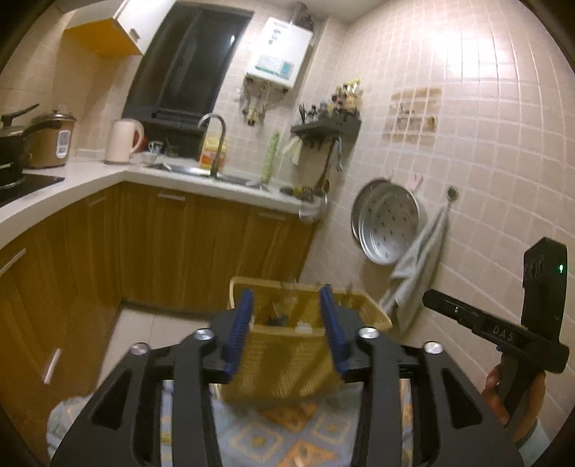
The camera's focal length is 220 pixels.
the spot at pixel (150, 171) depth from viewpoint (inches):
33.9
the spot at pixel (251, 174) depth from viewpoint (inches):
60.6
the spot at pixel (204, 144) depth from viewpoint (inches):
51.4
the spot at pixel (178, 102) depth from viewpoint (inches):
48.0
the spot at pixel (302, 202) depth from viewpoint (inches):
46.3
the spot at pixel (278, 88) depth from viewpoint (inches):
51.1
